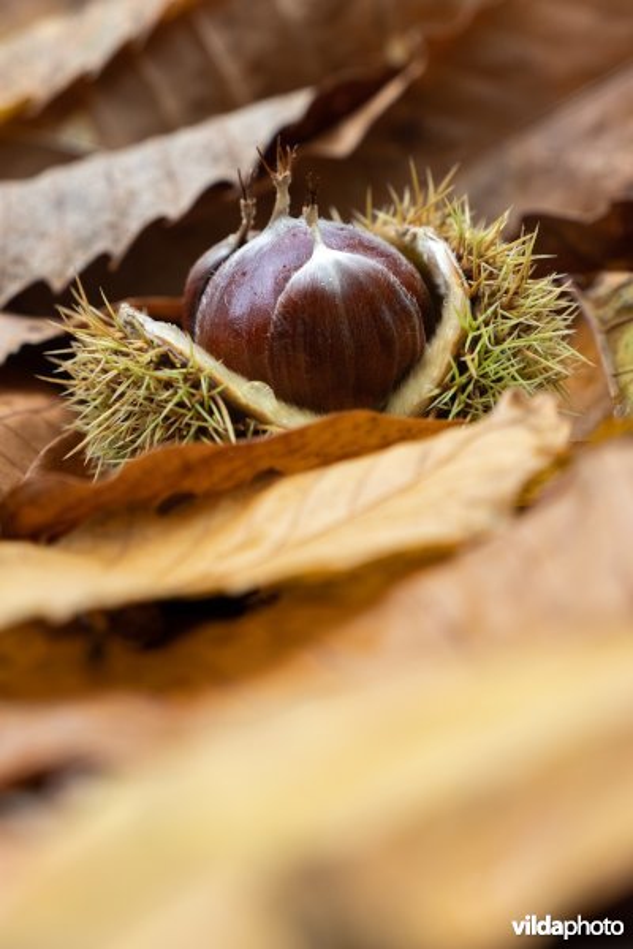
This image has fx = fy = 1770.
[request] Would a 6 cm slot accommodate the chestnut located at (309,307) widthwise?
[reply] yes
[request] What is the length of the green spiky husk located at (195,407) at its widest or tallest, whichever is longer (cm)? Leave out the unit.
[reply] 6.6
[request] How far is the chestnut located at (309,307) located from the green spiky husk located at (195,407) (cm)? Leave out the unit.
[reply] 1.9
